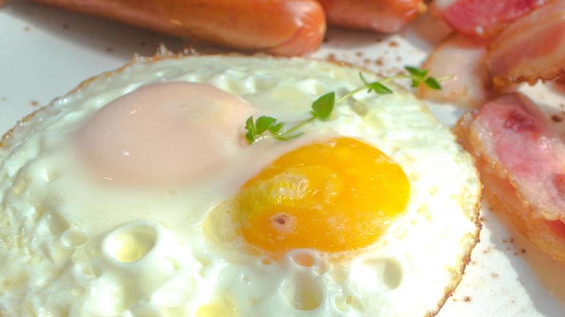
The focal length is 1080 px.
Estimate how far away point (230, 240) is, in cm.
27.4
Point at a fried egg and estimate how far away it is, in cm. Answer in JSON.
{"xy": [217, 229], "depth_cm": 27.7}
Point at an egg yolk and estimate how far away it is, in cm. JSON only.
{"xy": [322, 198], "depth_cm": 27.6}
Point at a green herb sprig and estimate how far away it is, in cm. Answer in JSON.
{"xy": [332, 101], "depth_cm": 30.7}
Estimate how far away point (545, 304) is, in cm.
28.6
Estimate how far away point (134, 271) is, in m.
0.26
